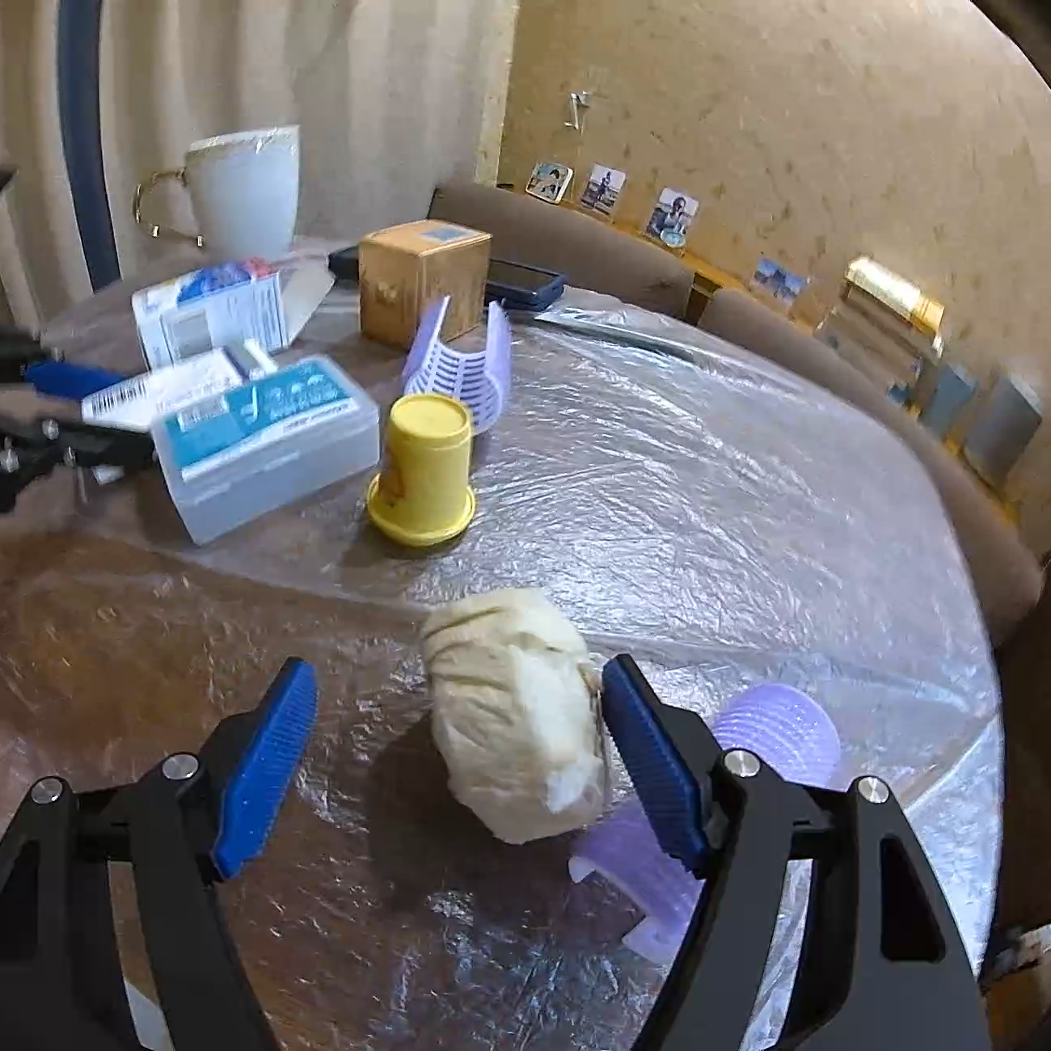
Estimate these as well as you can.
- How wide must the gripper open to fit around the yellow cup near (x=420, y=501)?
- 26 mm
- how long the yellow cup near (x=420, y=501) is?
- 48 mm
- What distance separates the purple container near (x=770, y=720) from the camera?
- 98 mm
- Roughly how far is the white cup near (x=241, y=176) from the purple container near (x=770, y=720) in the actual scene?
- 409 mm
